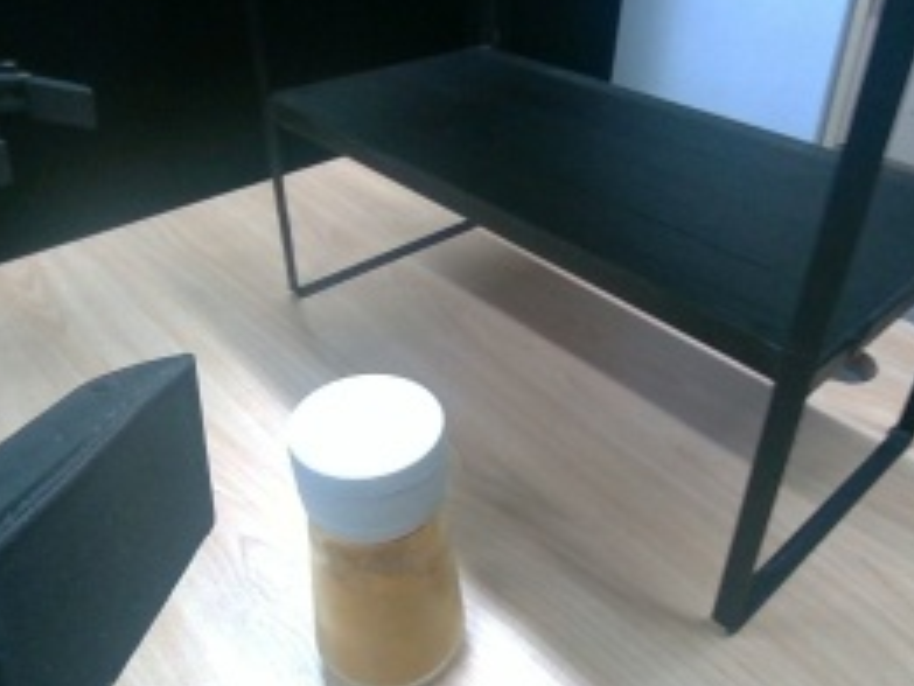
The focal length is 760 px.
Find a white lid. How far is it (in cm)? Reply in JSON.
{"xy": [365, 446], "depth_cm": 31.0}
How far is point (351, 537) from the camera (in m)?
0.308
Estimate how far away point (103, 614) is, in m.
0.072
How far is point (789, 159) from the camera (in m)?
0.473
